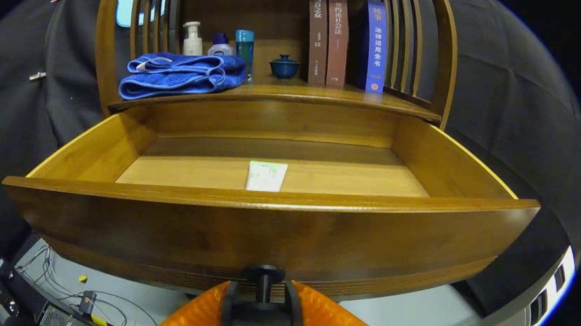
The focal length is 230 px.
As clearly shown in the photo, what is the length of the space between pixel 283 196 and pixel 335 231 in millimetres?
36

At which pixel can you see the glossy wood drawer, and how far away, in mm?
[272, 231], 116 mm

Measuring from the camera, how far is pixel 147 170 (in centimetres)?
31.5

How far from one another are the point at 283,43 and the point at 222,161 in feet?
1.421

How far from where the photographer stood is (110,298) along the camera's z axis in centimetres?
29.1

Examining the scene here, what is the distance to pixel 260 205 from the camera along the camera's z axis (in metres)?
0.108

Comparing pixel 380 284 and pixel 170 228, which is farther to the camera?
pixel 380 284

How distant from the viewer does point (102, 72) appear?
237 millimetres

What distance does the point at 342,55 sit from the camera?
0.424 meters

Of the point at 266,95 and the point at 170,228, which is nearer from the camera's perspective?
the point at 170,228

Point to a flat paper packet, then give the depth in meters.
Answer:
[266,176], 0.307 meters

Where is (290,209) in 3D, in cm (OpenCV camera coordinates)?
(0.0, 2.6, 10.9)

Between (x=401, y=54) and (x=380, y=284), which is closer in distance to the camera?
(x=380, y=284)

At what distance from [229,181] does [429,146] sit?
30.8 cm

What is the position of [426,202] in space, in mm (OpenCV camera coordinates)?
(83, 24, 120)

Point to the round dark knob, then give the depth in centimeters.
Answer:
(264, 275), 12.7 centimeters

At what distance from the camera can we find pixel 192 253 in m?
0.125

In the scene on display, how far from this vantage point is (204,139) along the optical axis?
42.0cm

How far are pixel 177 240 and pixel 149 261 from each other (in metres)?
0.046

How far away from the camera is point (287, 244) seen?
0.121m

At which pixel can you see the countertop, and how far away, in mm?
(300, 94), 295 mm
